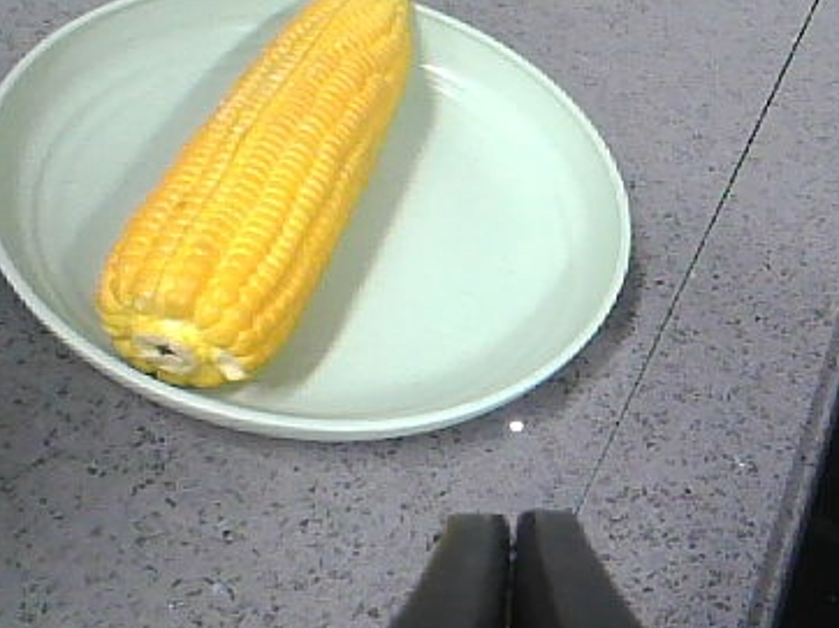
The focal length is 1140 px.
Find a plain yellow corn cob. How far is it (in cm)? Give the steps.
Pixel: (216, 265)
Edges: (200, 129), (346, 220)
Size in the image = sqrt((346 - 200)^2 + (220 - 129)^2) = 172 px
True size ≈ 4.8 cm
Distance = focal length * true size / size in the image = 1140 * 4.8 / 172 = 31.8 cm
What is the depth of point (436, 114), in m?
0.400
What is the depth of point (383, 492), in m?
0.300
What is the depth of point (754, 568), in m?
0.313
